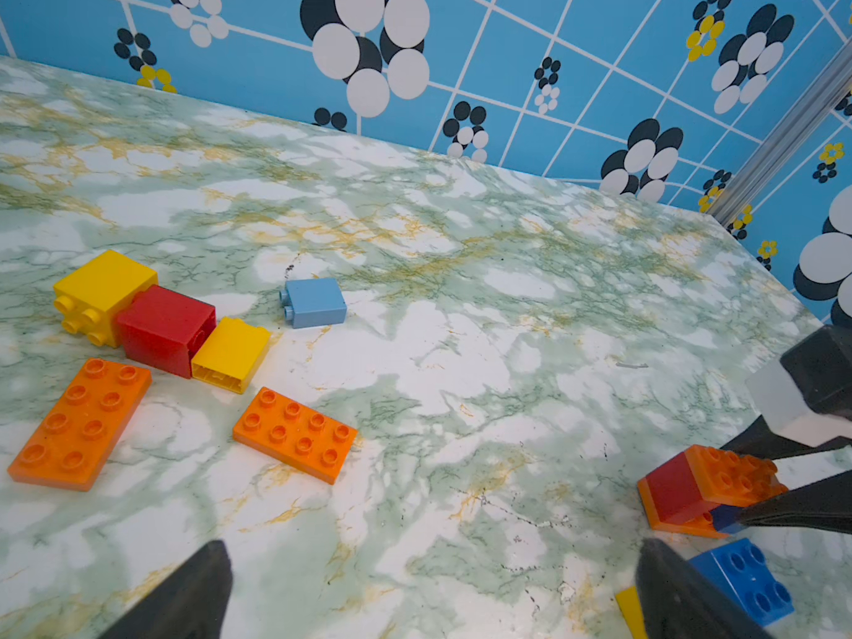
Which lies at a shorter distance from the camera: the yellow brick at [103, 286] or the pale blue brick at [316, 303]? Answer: The yellow brick
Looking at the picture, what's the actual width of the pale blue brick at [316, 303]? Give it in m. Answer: 0.046 meters
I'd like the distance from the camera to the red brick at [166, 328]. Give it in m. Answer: 0.238 meters
